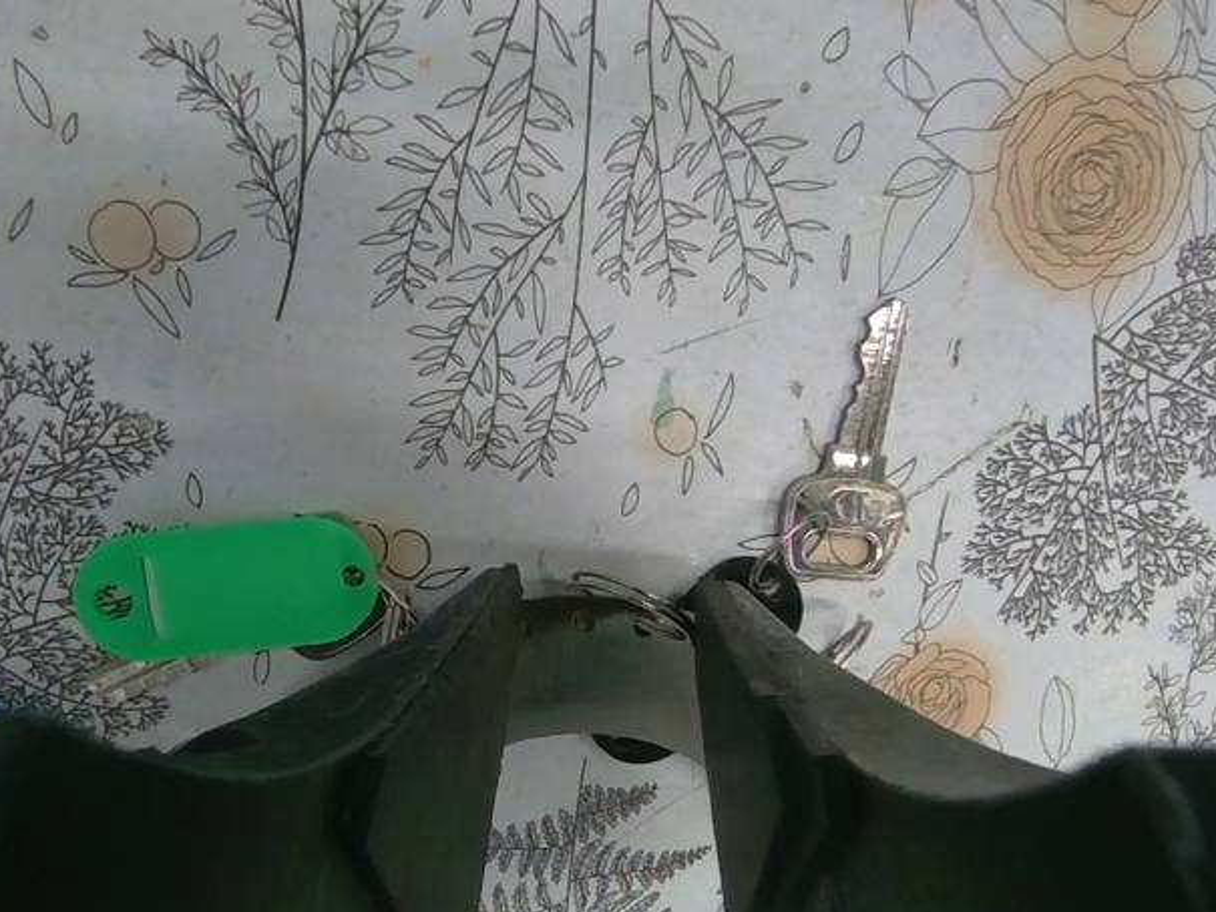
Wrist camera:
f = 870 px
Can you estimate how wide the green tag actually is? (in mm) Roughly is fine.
21 mm
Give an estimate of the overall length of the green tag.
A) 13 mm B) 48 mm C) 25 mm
B)
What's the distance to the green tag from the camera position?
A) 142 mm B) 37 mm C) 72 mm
A)
